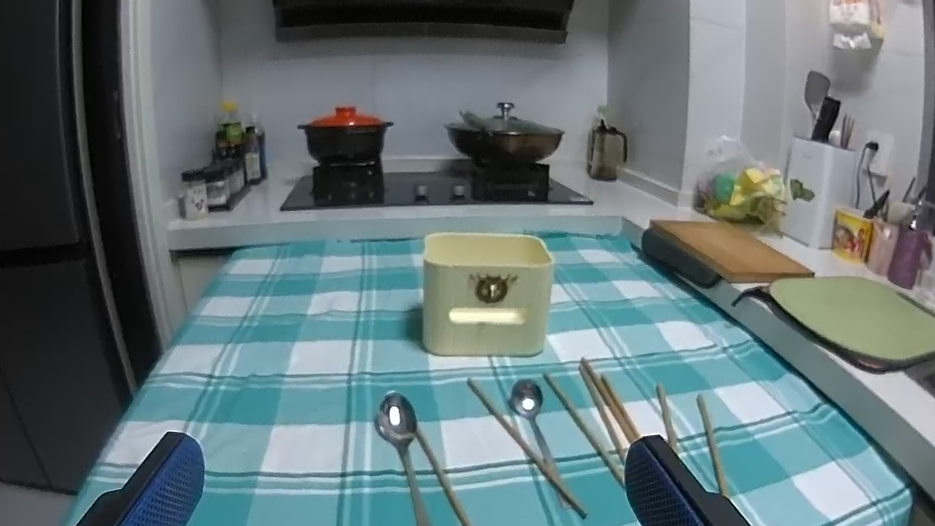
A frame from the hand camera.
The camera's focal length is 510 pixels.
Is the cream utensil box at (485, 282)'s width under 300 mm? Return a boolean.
true
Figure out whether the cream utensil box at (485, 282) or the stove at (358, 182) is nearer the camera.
That's the cream utensil box.
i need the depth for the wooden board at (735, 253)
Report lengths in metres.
I'd estimate 0.768 m.
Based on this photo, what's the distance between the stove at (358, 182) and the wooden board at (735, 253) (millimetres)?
Looks like 886 mm.
